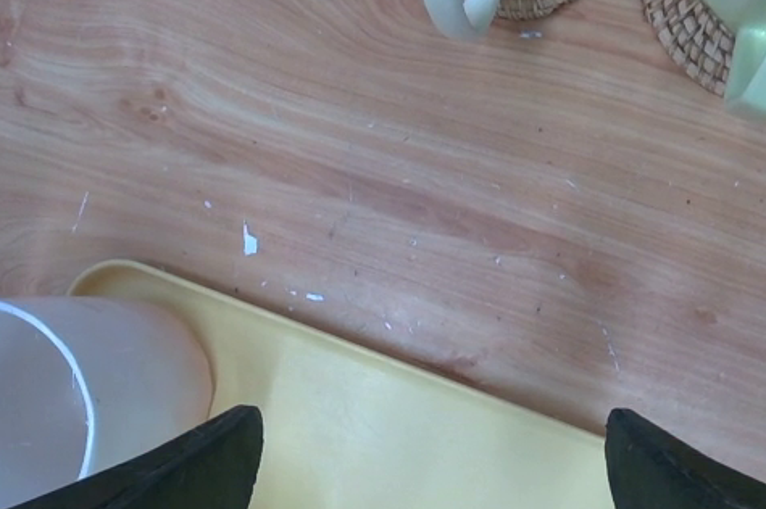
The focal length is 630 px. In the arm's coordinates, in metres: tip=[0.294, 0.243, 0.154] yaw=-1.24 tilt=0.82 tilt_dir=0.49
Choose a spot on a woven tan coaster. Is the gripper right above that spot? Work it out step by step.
Woven tan coaster: pixel (694, 36)
Where the gripper would land: (494, 368)
Offset right in the image ≈ 0.082 m
Offset up in the image ≈ 0.140 m
Image right, in the arm's axes = (cos(yaw), sin(yaw)) = (cos(-1.24), sin(-1.24)) = (0.325, -0.946)
Image up, in the arm's axes = (-sin(yaw), cos(yaw)) = (0.946, 0.325)
Move = offset right * image right + offset up * image up = 0.082 * (0.325, -0.946) + 0.140 * (0.946, 0.325) = (0.159, -0.032) m
New position = tip + move = (0.294, 0.243) + (0.159, -0.032) = (0.453, 0.211) m
Length of the move = sqrt(0.159^2 + (-0.032)^2) = 0.162 m
Lined up (within 0.02 m)? 0.162 >= 0.02, so no
